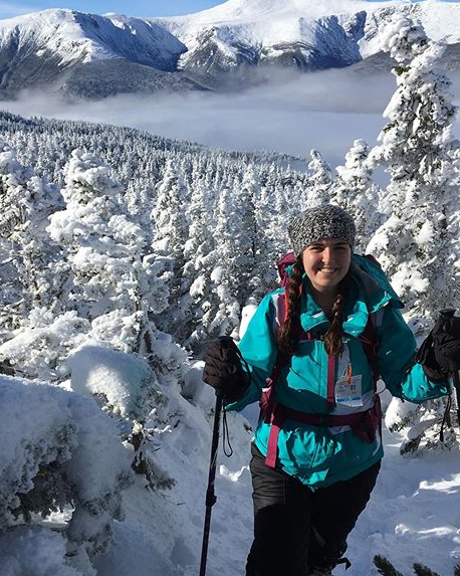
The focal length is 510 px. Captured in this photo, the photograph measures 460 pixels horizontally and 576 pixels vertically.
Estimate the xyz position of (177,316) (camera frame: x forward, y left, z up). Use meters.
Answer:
(36.86, 3.88, -2.10)

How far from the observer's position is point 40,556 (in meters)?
2.86

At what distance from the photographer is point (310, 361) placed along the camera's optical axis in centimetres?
359

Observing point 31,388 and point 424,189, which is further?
point 424,189

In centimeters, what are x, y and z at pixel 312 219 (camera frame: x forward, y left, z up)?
(365, -58, 48)

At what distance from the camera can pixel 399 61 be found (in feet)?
47.4

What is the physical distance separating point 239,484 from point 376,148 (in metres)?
10.0

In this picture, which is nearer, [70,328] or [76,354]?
[76,354]

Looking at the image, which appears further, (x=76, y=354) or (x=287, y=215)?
(x=287, y=215)

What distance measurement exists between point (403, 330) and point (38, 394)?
8.68ft

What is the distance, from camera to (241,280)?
3656 centimetres

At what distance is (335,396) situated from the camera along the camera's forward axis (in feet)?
11.7

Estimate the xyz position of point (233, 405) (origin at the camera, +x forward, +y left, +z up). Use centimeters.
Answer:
(362, -2, -86)

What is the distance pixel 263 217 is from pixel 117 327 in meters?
38.9

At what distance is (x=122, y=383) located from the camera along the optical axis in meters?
5.41

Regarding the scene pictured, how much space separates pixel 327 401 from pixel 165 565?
7.69ft

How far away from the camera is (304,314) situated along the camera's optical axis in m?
3.60

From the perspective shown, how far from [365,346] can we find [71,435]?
2.15m

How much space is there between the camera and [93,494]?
3240mm

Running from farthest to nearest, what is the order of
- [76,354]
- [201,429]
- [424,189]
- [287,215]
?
[287,215] > [424,189] > [201,429] > [76,354]

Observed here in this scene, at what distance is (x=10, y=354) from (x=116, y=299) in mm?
5720

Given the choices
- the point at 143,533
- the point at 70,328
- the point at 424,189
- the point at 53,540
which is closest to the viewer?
the point at 53,540

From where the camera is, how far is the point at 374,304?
12.0ft
